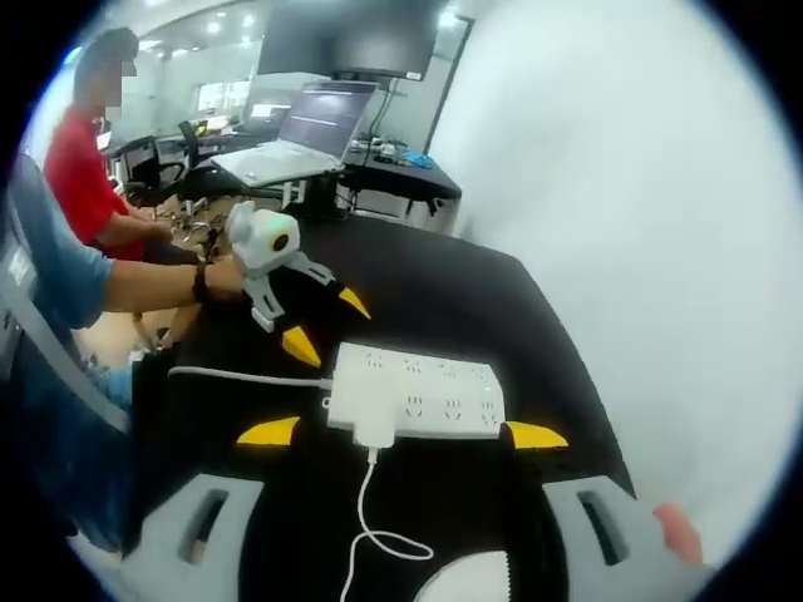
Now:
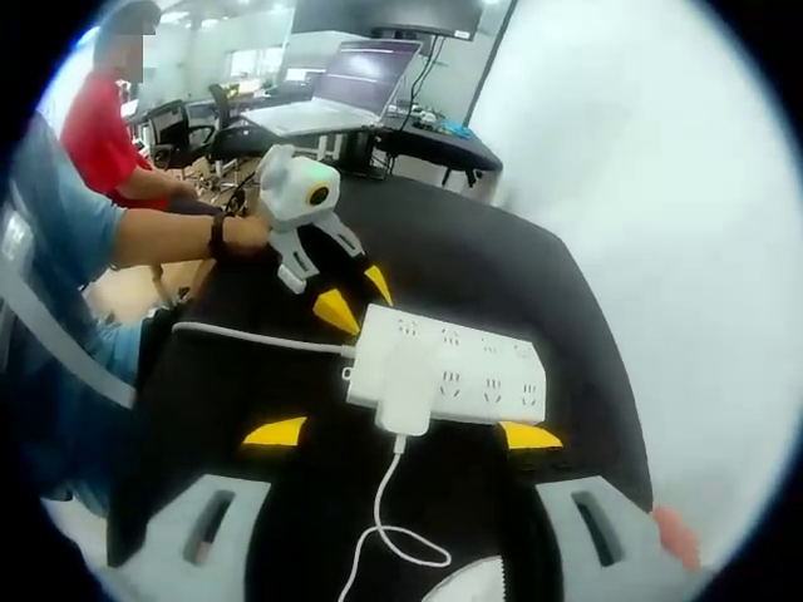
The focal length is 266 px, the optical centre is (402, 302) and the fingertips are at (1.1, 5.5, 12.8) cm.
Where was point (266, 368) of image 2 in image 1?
[255, 401]
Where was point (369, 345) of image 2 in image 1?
[343, 378]
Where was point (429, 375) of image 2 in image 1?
[395, 400]
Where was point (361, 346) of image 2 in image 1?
[337, 379]
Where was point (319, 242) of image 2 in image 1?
[287, 283]
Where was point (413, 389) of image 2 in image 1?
[381, 412]
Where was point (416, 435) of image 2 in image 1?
[386, 447]
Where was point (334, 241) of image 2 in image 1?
[306, 275]
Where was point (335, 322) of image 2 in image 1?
[301, 357]
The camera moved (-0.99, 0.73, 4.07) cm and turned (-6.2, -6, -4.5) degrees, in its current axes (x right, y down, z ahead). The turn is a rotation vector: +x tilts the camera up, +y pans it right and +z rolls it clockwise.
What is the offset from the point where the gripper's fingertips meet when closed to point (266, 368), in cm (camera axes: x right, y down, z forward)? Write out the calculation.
In image 1: (255, 401)
Lens distortion: too large to triangulate
Depth by eye ≈ 21.9 cm
Right of the camera ≈ -12.7 cm
Down from the camera ≈ 6.1 cm
Offset = (right, down, depth) − fingertips = (-12.7, 6.1, 21.9) − (1.1, 5.5, 12.8) = (-13.8, 0.6, 9.1) cm
Between the fingers? no
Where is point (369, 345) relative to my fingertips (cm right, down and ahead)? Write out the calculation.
In image 1: (343, 378)
Lens distortion: small
With the camera's turn undone = (343, 378) rotated by (6.2, 6, 4.5) degrees = (368, 343)
Disparity in y = 343 − 345 = -2 px, too small to triangulate
Depth by eye ≈ 22.9 cm
Right of the camera = (x − centre x) × depth / focal length = (369 − 402) × 22.9 / 266 = -2.8 cm
Down from the camera = (y − centre y) × depth / focal length = (345 − 302) × 22.9 / 266 = 3.7 cm
Offset = (right, down, depth) − fingertips = (-2.8, 3.7, 22.9) − (1.1, 5.5, 12.8) = (-3.9, -1.8, 10.1) cm
Between the fingers? no
